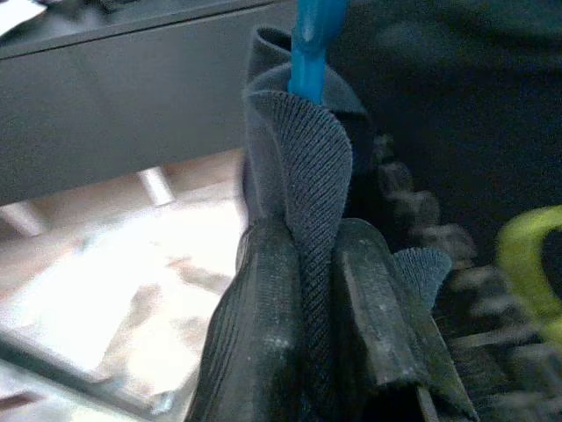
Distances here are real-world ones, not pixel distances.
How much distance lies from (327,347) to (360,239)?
0.072ft

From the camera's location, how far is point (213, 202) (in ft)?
3.33

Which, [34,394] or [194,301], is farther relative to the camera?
[194,301]

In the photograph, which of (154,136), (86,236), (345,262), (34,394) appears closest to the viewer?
(345,262)

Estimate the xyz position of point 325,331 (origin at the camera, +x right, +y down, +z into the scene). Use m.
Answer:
(0.008, 0.023, 0.068)

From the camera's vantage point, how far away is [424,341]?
56mm

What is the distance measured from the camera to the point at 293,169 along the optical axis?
0.07 m

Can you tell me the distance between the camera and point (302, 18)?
67 mm

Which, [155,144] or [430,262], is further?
[155,144]

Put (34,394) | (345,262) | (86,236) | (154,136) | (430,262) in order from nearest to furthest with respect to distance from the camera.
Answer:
(345,262)
(430,262)
(34,394)
(154,136)
(86,236)

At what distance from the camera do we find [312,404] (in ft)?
0.21

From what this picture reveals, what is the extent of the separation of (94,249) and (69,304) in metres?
0.16

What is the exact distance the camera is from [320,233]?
73mm

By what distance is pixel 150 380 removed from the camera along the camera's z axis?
28.67 inches

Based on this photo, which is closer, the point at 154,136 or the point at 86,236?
the point at 154,136

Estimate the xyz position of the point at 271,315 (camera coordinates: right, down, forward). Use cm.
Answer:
(-0.2, 1.7, 5.7)

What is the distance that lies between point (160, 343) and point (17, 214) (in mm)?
581

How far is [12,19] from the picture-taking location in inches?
25.15

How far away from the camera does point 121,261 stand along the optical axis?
916 mm

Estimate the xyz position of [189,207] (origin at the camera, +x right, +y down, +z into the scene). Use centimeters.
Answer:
(-27.2, -1.3, 101.2)

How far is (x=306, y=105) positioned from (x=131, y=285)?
910 mm

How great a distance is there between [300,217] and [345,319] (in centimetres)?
2.2

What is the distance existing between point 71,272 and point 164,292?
0.883 feet
